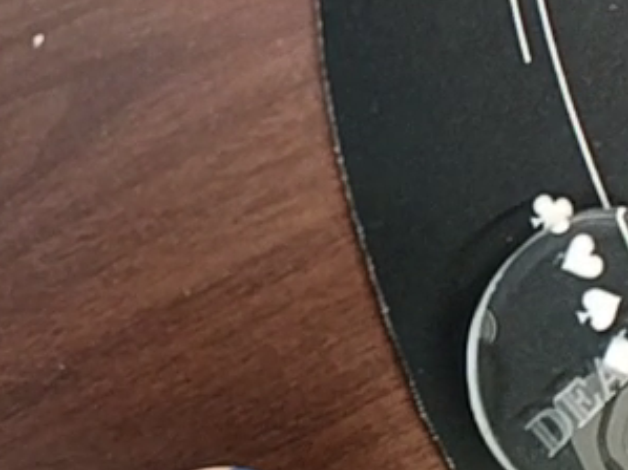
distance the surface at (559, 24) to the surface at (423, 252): 6 centimeters
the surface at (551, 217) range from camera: 14 centimeters
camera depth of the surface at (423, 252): 14 centimeters
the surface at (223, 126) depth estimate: 15 centimeters
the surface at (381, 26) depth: 16 centimeters
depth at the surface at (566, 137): 15 centimeters
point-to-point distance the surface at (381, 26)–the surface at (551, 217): 6 centimeters
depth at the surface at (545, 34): 15 centimeters
